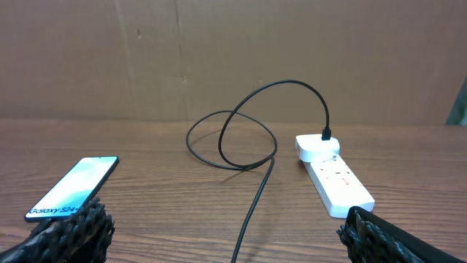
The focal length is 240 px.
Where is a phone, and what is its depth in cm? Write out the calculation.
Location: (78, 185)
Edges: (45, 218), (108, 156)
Size in the image = √((108 − 45)² + (218 − 156)²) = 88 px
Physical size ≈ 15.3 cm
Distance from the camera = focal length × physical size ÷ size in the image = 240 × 15.3 ÷ 88 = 41.7 cm
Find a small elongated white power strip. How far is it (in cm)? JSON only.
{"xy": [343, 192], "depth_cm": 33.8}
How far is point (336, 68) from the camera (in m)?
0.56
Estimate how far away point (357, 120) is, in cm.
60.9
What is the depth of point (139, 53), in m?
0.59
